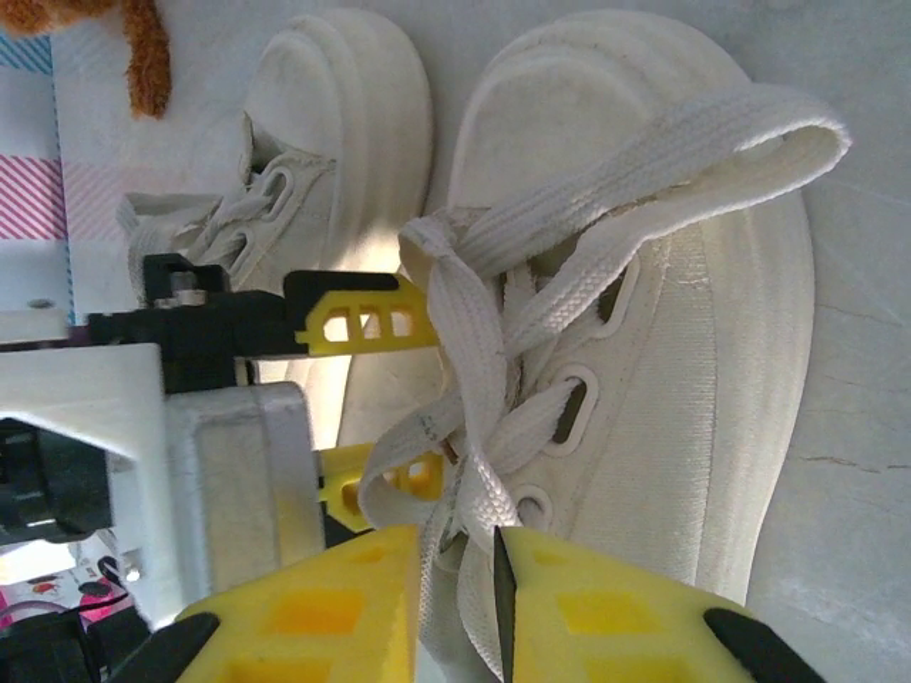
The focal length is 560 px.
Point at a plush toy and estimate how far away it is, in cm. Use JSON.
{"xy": [147, 91], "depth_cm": 37.8}
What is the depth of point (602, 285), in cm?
12.5
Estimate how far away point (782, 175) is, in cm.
11.4
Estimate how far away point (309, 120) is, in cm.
20.7
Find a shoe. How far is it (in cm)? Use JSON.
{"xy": [612, 266], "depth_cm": 12.4}
